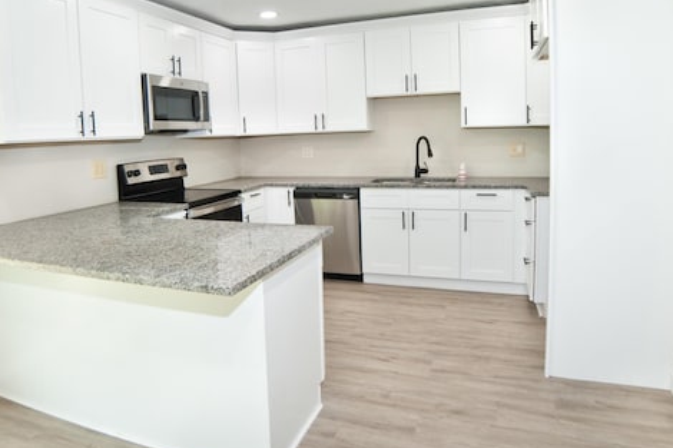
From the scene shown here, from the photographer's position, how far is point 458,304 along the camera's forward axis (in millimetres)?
3859

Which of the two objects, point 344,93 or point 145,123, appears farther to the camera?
point 344,93

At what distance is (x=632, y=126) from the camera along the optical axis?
235 centimetres

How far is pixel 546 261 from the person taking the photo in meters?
3.42

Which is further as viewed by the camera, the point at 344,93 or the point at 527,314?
the point at 344,93

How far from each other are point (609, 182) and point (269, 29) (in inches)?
134

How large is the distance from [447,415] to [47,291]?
1928 millimetres

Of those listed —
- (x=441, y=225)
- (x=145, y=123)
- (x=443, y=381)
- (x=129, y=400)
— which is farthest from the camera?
(x=441, y=225)

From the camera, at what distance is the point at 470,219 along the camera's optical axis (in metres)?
4.00

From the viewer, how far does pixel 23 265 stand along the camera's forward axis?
1.92m

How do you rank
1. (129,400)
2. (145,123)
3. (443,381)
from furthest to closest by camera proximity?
(145,123), (443,381), (129,400)

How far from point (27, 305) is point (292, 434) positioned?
4.63 ft

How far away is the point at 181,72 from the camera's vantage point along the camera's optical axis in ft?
12.1

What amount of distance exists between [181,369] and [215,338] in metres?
0.24

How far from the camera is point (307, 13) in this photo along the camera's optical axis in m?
4.07

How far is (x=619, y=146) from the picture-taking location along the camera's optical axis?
7.80ft

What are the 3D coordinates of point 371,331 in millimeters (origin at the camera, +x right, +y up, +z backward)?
(234, -716, -3343)

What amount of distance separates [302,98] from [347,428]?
10.3 feet

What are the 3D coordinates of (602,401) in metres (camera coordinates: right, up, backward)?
(1.28, -0.85, -2.42)

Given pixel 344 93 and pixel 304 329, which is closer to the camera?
pixel 304 329

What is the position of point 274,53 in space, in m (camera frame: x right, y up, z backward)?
(-0.59, 1.62, -4.58)

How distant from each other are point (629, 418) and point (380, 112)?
323cm

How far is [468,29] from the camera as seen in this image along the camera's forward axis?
3982mm
